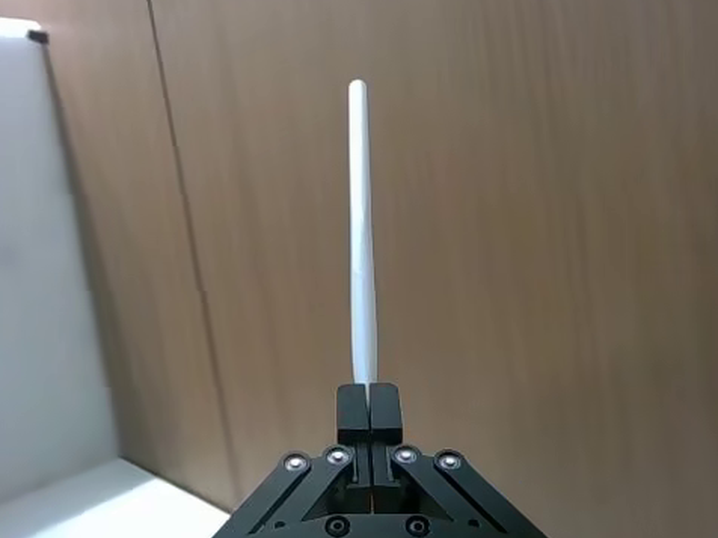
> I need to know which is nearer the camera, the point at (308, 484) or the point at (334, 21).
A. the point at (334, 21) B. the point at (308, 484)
B. the point at (308, 484)
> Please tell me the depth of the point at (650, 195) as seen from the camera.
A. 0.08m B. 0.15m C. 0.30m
C. 0.30m
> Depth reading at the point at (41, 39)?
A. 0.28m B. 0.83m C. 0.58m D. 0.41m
B. 0.83m
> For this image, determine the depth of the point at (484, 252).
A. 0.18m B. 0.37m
B. 0.37m
